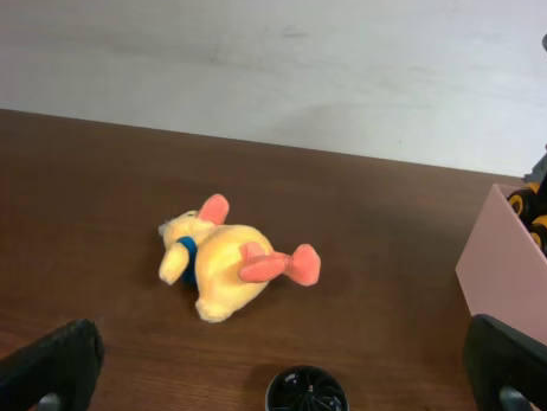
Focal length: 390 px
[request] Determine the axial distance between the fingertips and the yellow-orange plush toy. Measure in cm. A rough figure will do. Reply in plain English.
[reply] Looking down the gripper's axis, the fingertips are behind the yellow-orange plush toy by 18 centimeters.
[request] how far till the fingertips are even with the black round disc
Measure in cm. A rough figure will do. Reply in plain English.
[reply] Counting only the direction the gripper points, the black round disc is ahead of the jaw tips by 9 centimeters.
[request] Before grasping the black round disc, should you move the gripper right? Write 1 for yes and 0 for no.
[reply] 1
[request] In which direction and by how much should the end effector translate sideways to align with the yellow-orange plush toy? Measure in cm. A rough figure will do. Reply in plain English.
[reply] Relative to the jaws, the side-to-side position of the yellow-orange plush toy is 4 centimeters left.
